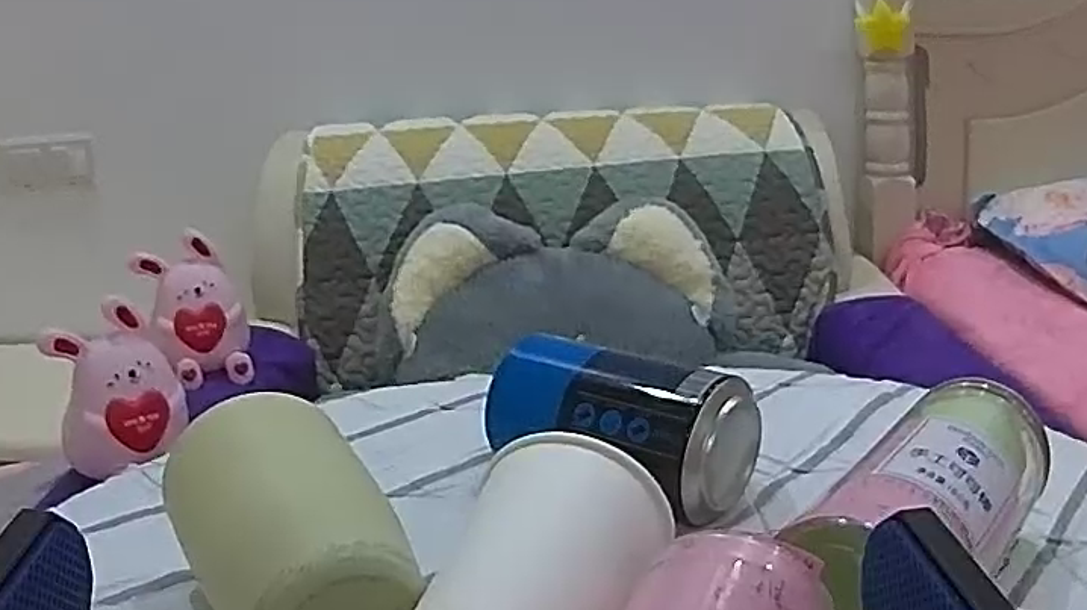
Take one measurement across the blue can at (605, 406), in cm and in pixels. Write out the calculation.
Physical size ≈ 12.1 cm
Endpoints: (500, 364), (754, 467)
Size in the image = √((754 − 500)² + (467 − 364)²) = 274 px
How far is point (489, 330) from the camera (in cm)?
98.1
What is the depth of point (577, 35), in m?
1.25
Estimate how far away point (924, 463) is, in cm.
27.0
